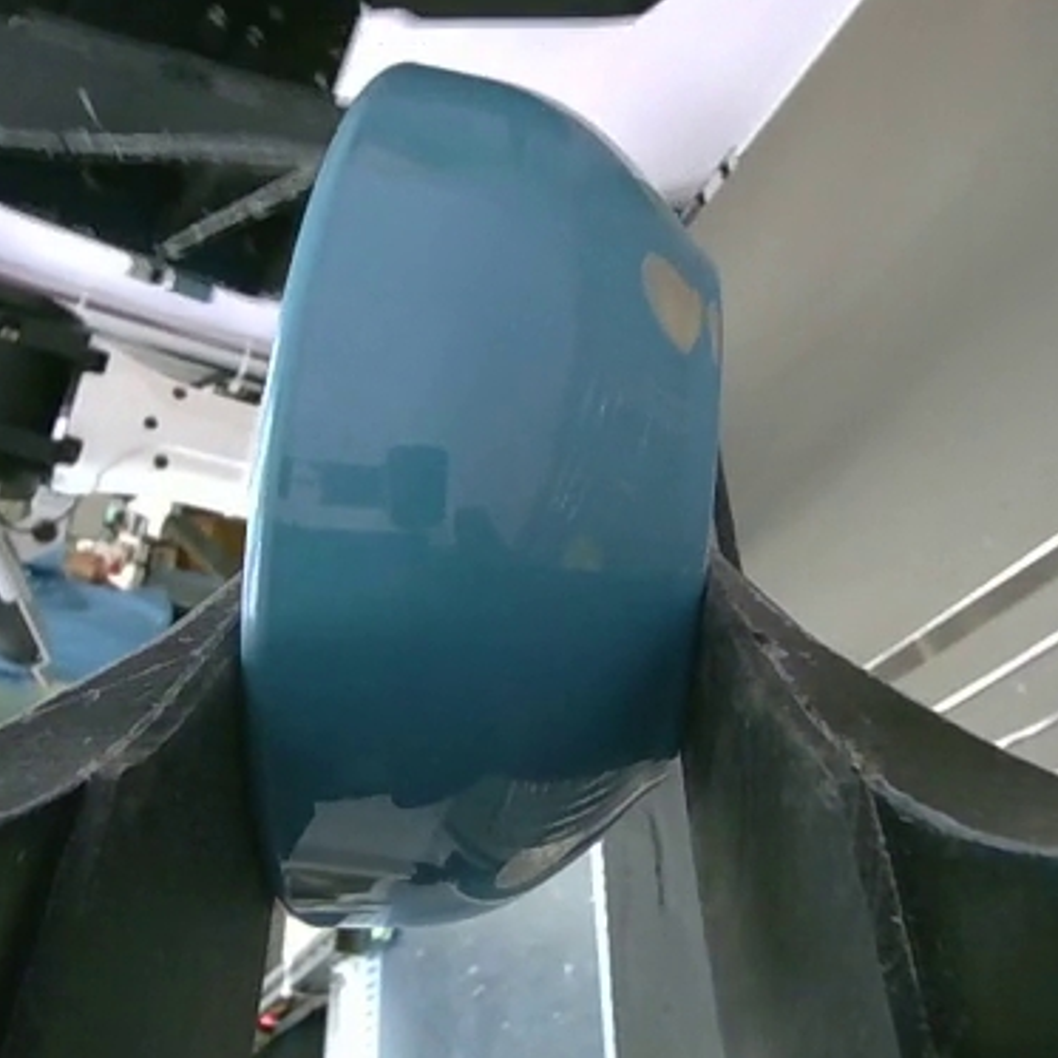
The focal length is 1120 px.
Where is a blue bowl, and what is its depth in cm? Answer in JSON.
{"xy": [492, 418], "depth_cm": 11.0}
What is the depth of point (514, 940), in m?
0.697
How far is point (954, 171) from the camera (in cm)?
52.3
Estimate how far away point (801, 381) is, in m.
0.592
